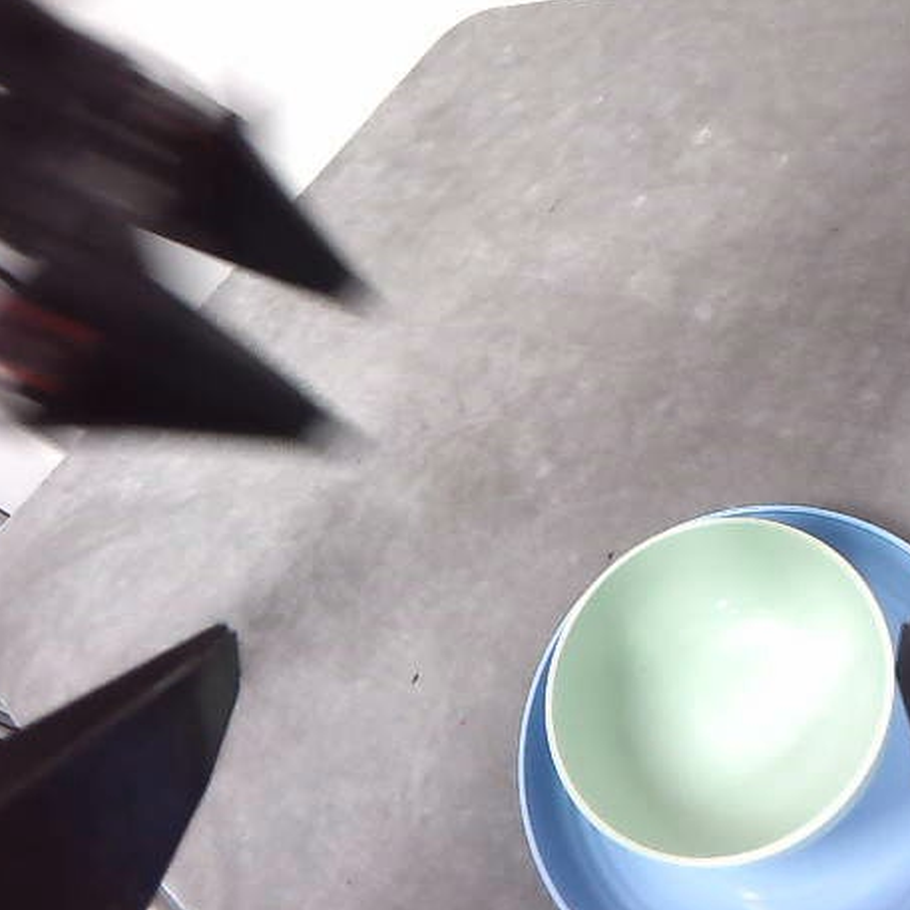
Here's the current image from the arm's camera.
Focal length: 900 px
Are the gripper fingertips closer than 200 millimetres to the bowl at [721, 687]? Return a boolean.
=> false
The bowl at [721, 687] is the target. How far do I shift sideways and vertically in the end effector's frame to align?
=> right: 66 millimetres, down: 170 millimetres
